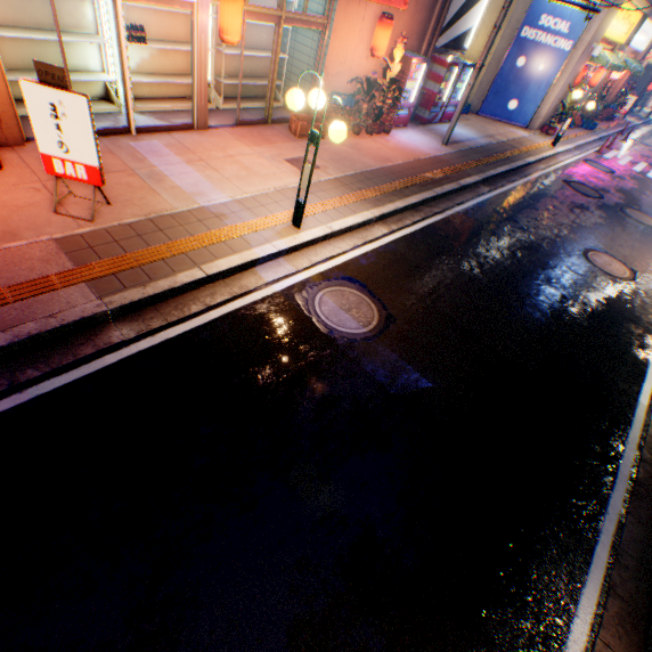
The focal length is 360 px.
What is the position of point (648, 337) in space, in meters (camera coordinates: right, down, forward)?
(6.45, 0.24, 7.50)

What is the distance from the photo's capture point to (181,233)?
5.81 m

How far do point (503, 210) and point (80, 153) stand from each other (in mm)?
10148

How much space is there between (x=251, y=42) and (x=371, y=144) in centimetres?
432

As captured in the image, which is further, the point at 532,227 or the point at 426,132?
the point at 426,132

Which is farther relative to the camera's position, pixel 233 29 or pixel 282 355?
pixel 233 29

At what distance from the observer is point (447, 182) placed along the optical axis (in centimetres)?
1037

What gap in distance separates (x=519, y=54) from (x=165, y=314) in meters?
19.2

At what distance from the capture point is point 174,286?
16.2ft

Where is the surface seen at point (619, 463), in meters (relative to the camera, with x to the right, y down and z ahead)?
(3.93, 1.84, 5.01)

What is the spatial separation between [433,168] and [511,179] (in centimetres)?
359

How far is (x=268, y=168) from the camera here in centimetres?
825

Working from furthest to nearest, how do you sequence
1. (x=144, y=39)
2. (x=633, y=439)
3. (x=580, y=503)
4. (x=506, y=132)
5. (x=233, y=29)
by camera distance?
(x=506, y=132)
(x=144, y=39)
(x=233, y=29)
(x=633, y=439)
(x=580, y=503)

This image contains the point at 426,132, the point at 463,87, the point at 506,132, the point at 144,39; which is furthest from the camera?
the point at 506,132

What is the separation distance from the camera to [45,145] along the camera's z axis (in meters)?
4.90

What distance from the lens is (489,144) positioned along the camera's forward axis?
14.6 metres

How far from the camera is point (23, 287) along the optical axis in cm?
429

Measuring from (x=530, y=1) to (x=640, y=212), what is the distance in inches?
379

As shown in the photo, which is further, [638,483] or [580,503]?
[638,483]

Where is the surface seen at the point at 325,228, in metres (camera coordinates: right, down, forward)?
(-0.02, -1.88, 7.00)

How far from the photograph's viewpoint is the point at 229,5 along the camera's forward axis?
6791mm

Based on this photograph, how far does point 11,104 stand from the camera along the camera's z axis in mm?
5968

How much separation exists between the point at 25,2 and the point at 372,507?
34.0 feet
